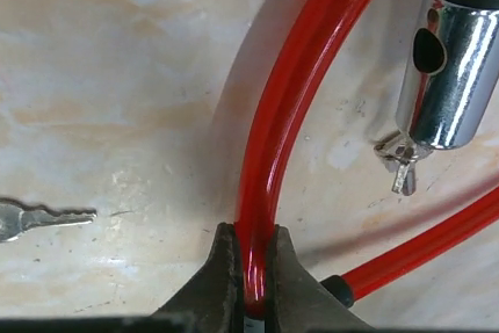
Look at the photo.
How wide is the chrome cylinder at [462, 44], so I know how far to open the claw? 2.2 centimetres.
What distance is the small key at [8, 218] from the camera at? 12.3 centimetres.
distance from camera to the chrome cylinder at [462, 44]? 10.6 centimetres.
